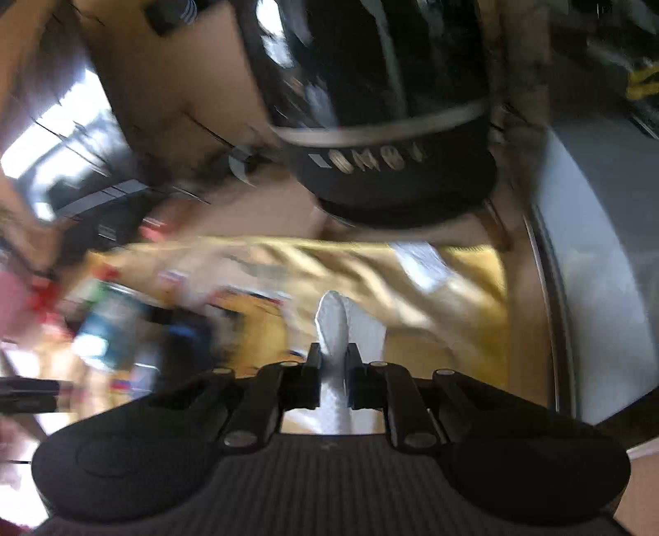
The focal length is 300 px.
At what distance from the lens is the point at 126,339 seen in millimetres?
300

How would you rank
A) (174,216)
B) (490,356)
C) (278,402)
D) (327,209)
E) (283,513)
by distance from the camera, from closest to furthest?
(283,513)
(278,402)
(490,356)
(327,209)
(174,216)

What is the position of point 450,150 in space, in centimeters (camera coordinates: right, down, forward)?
(8.3, -8.5, 18.8)

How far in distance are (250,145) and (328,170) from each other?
0.896 ft

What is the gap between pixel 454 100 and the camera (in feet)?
0.541

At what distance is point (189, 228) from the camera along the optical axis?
0.447 metres

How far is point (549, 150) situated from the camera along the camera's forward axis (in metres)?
0.193

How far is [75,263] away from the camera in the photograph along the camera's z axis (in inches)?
20.05

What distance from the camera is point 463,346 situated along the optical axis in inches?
8.46

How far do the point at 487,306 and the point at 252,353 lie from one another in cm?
20.6

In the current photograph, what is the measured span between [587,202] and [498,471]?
0.182 meters

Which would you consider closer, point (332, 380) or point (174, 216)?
point (332, 380)

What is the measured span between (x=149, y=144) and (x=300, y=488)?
652 mm

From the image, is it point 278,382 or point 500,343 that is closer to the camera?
point 278,382

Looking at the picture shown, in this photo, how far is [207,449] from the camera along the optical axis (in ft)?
0.165

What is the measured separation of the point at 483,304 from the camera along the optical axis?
9.05 inches

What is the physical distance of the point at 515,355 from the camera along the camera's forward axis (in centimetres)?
19.5

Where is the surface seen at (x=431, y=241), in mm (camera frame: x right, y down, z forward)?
(99, -32, 286)

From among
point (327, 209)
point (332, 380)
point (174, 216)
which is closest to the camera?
point (332, 380)

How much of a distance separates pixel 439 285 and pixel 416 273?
0.024 m

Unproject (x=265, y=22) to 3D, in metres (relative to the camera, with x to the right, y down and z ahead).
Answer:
(-0.043, -0.171, 0.153)

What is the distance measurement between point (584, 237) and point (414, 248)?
0.160 meters

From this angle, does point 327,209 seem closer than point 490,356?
No
